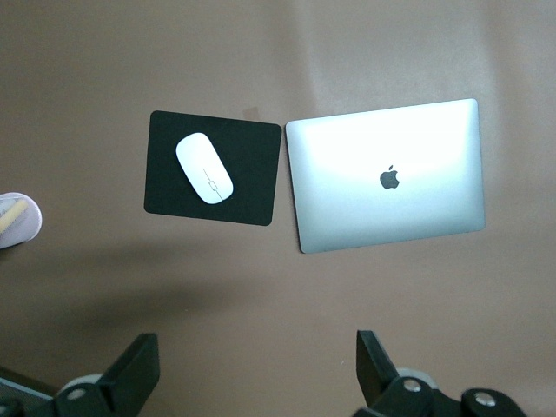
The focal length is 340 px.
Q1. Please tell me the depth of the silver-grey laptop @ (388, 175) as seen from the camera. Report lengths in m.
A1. 0.531 m.

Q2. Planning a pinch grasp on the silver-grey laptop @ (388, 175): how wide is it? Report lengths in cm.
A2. 20.8 cm.

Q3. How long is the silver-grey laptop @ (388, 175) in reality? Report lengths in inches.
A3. 11.9 in.

